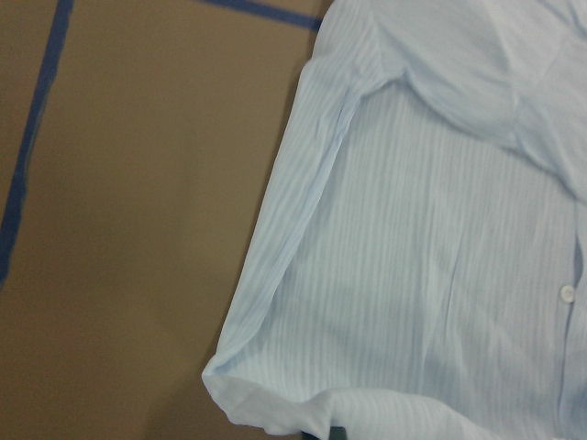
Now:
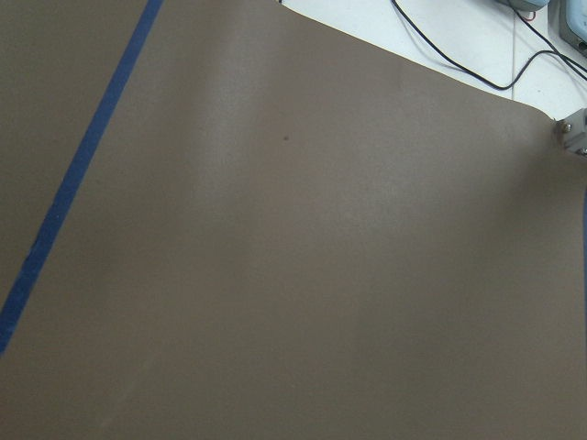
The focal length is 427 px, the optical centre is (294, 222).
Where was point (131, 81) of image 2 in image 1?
out of view
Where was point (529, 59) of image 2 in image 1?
out of view
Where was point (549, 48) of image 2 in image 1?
out of view
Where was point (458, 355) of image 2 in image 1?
out of view
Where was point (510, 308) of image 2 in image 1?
out of view
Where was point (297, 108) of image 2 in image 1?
out of view
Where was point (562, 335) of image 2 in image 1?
out of view
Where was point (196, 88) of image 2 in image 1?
out of view
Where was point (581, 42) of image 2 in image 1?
out of view
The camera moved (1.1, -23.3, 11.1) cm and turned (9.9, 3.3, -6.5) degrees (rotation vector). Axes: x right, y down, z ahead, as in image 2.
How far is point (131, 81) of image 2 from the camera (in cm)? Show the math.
Match in image 1: out of view, so can't triangulate
Depth by eye ≈ 29.1 cm
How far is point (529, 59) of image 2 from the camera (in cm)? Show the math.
Match in image 1: out of view, so can't triangulate
Depth by eye ≈ 58.6 cm
